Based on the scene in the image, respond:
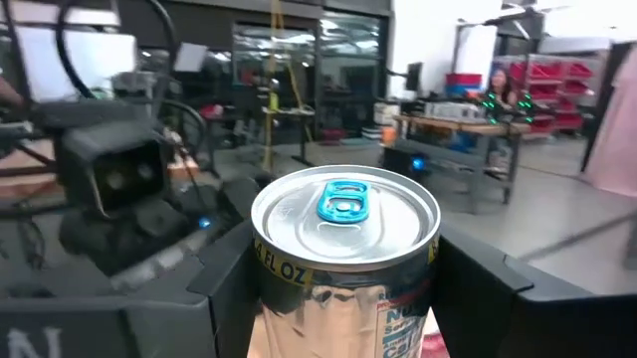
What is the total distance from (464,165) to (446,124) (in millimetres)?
568

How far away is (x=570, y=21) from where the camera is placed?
4.440 m

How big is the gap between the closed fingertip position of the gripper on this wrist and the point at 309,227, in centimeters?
2.7

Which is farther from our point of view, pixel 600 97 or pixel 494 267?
pixel 600 97

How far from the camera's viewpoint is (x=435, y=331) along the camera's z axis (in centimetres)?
27.9

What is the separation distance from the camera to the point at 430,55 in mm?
4864

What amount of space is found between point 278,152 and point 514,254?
336.8cm

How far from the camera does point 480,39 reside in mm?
4529

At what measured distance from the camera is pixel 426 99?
11.964ft

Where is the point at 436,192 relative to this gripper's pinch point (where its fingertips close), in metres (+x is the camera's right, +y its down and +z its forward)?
(1.347, 0.171, 3.545)

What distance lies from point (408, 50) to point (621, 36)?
2622mm

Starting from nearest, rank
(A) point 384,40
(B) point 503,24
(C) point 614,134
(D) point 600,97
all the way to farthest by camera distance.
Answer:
(C) point 614,134, (D) point 600,97, (B) point 503,24, (A) point 384,40

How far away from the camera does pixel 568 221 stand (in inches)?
115.19

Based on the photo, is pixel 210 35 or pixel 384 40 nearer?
pixel 210 35

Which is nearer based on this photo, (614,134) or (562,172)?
(614,134)

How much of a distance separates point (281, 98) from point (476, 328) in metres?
4.841

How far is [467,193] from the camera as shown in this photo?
3.587 meters

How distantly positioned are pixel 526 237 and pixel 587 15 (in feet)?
12.071

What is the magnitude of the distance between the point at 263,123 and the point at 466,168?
269.8cm

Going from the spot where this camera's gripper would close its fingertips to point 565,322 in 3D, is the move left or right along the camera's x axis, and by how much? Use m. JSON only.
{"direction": "right", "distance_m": 0.027}

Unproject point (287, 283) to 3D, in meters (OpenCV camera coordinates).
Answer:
(-0.007, 0.026, 0.079)

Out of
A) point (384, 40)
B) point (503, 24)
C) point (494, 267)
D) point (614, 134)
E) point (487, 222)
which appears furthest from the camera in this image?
point (384, 40)

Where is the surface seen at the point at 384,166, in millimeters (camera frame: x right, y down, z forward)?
(803, -108, 3817)

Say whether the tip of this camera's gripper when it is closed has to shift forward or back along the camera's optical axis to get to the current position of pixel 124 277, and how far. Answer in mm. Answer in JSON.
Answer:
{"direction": "forward", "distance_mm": 73}

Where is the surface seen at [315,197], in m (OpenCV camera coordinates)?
(0.000, 0.007, 0.097)

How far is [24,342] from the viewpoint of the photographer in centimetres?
3.4

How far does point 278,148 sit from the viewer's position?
5013 millimetres
